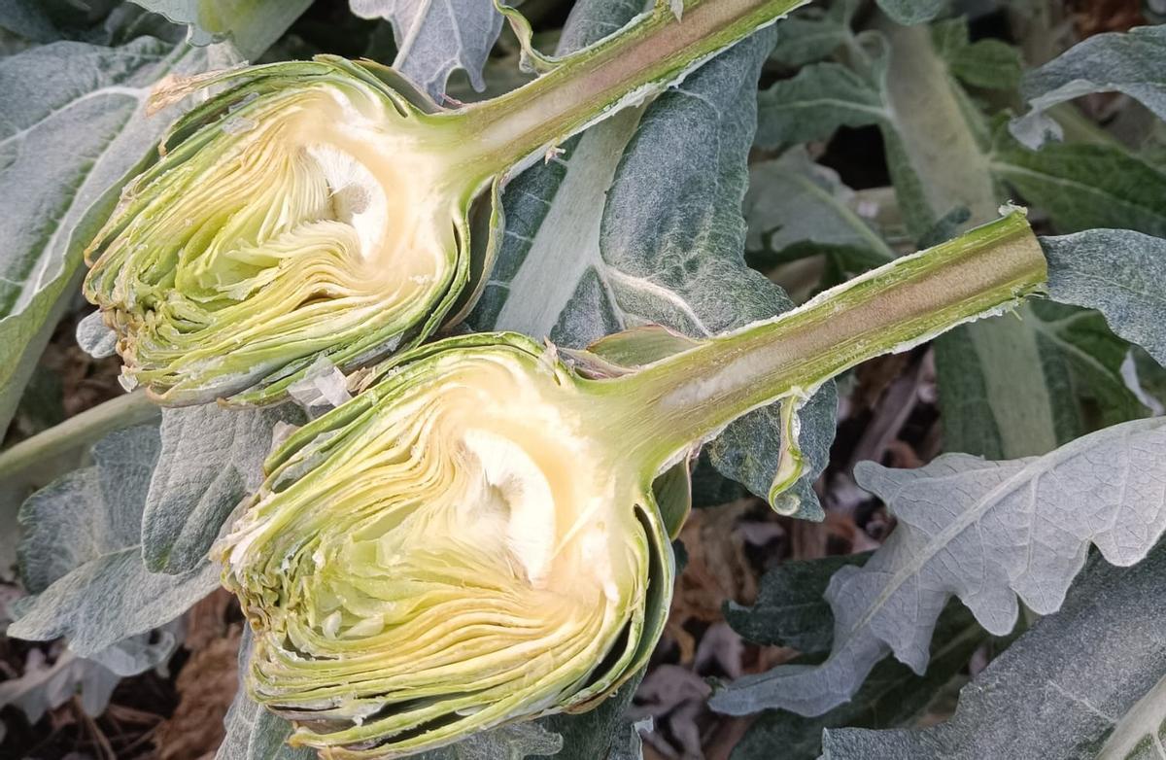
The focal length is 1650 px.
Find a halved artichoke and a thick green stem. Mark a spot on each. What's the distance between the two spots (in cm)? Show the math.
Halved artichoke: pixel (285, 231), depth ≈ 38.9 cm
Thick green stem: pixel (834, 334), depth ≈ 35.1 cm
Gap in the image plane ≈ 12.7 cm
Depth gap = 38.9 - 35.1 = 3.8 cm
Distance = √(gap in the image plane² + depth gap²) = √(12.7² + 3.8²) = 13.3 cm
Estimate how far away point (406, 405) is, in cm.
36.1
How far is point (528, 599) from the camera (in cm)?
35.9
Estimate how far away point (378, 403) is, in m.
0.361
